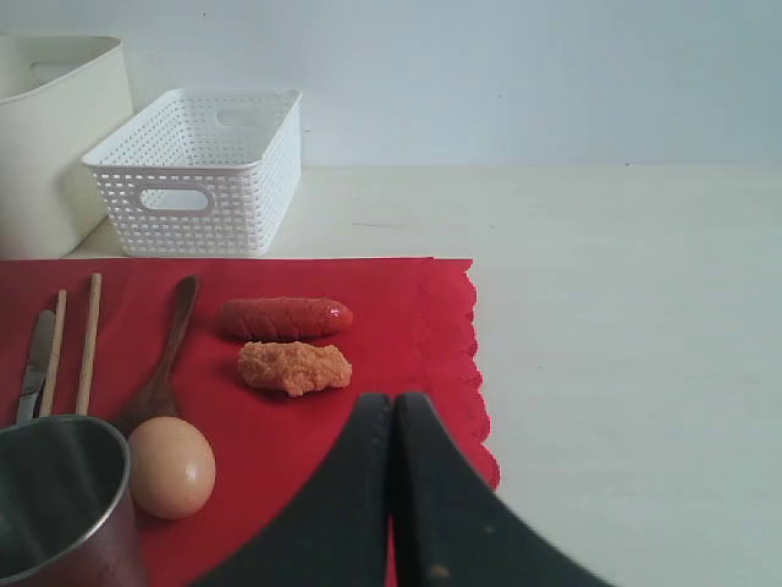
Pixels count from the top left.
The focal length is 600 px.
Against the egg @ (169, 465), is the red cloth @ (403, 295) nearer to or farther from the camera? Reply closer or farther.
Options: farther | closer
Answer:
farther
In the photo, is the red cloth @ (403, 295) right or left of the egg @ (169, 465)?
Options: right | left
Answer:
right
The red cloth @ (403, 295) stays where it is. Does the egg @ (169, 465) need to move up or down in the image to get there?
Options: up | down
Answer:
up
